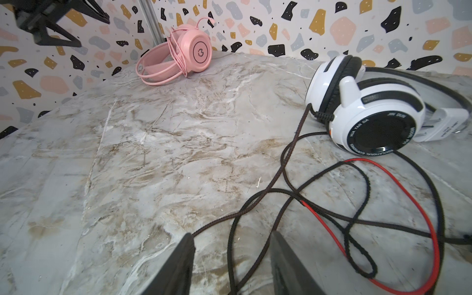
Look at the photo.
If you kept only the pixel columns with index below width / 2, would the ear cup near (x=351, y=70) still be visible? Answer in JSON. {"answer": "no"}
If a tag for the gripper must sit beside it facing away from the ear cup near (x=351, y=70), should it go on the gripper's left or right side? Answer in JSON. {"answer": "left"}
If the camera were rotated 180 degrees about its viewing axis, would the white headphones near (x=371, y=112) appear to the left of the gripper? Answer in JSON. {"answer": "yes"}
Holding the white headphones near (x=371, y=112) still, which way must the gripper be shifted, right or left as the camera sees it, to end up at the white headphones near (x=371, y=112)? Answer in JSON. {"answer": "right"}
